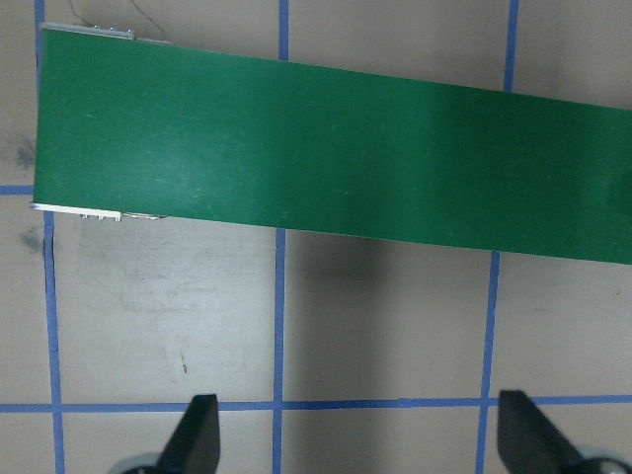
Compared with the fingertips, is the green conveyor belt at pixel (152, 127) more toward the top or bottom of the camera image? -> The green conveyor belt at pixel (152, 127) is nearer the top of the camera image than the fingertips.
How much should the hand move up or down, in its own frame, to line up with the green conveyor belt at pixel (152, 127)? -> It's 129 mm up in the gripper's frame.
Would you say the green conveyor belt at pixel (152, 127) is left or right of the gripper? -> Going by the photo, left.
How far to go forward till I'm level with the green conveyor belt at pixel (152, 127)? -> The green conveyor belt at pixel (152, 127): 261 mm.
